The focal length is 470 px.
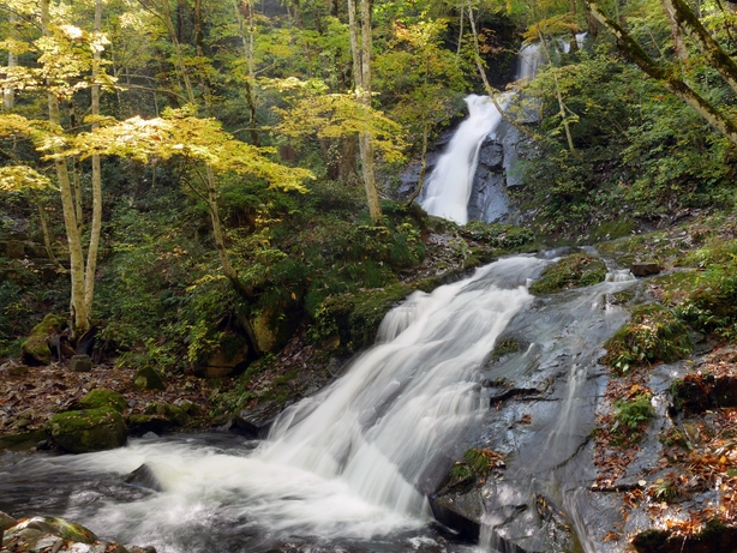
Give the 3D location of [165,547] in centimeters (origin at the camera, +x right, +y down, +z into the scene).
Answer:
(-233, 311, 533)

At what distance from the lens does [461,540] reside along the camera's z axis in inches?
204

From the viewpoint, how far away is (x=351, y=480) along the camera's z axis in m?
6.88

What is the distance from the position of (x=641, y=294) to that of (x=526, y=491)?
4060 millimetres

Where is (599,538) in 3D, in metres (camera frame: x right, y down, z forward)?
(2.20, 2.49, 4.37)

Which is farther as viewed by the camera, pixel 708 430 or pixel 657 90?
pixel 657 90

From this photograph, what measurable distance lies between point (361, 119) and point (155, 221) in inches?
371

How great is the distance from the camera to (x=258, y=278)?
1075 cm

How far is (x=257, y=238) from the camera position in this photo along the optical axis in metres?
12.2

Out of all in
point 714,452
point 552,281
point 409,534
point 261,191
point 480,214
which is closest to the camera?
point 714,452

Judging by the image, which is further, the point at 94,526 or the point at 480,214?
the point at 480,214

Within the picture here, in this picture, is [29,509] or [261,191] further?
[261,191]

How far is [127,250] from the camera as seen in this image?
46.4 ft

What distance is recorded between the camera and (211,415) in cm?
944

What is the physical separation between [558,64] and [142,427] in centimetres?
1781

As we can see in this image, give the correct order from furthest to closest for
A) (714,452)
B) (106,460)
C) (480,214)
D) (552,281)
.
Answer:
(480,214) → (552,281) → (106,460) → (714,452)

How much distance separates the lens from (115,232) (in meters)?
15.7

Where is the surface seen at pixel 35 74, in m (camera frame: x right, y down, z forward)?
(-5.66, -3.43, 8.08)

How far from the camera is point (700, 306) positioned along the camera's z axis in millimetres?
6204

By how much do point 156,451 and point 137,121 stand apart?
17.8ft

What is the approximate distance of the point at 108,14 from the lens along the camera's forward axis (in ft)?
60.2

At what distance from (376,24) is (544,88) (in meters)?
11.3

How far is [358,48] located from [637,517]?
11340 millimetres
